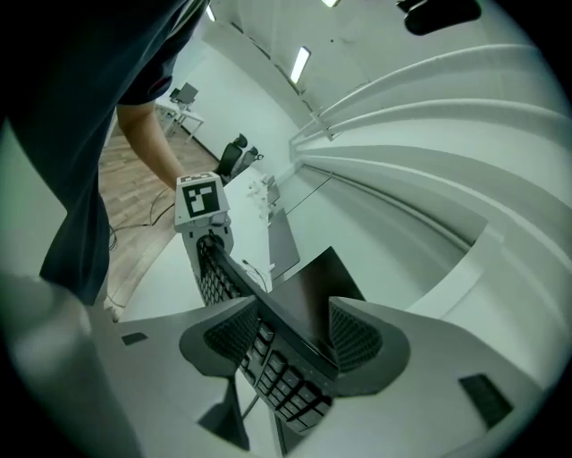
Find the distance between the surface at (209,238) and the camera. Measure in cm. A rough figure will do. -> 24
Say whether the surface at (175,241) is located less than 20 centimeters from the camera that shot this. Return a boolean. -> False
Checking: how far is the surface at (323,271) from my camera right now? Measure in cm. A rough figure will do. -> 44
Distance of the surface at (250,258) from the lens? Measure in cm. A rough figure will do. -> 92
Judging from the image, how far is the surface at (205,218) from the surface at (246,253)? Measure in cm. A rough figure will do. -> 74
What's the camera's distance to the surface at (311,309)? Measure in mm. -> 378
